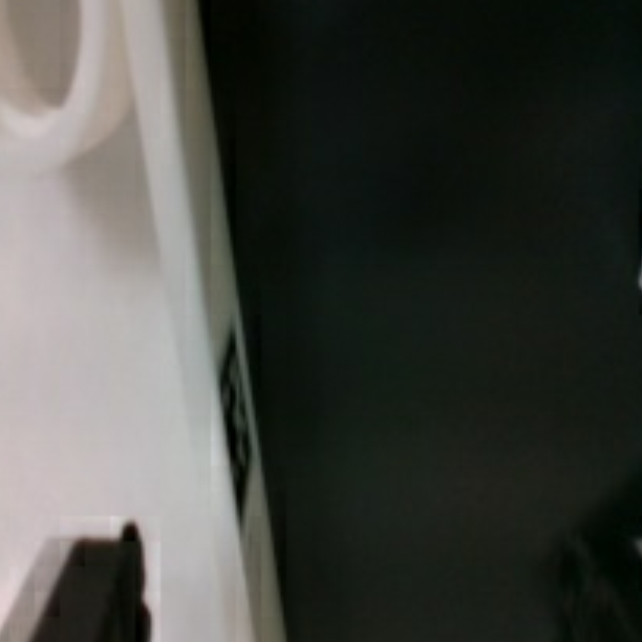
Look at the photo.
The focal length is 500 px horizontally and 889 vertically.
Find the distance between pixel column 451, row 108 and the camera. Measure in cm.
10.4 cm.
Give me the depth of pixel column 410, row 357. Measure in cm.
11.6 cm.
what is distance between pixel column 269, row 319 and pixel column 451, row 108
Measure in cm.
4.7 cm.
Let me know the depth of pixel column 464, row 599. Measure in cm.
13.0 cm.
